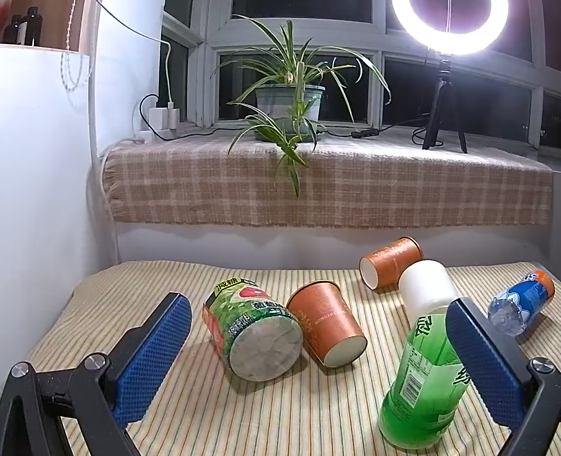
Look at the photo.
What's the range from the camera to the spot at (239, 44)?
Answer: Approximately 1.062 m.
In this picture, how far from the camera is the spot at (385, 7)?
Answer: Roughly 0.962 m.
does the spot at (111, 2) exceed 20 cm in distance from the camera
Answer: Yes
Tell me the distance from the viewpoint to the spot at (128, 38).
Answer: The spot at (128, 38) sits about 0.535 m away.
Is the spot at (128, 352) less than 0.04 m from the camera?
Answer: No
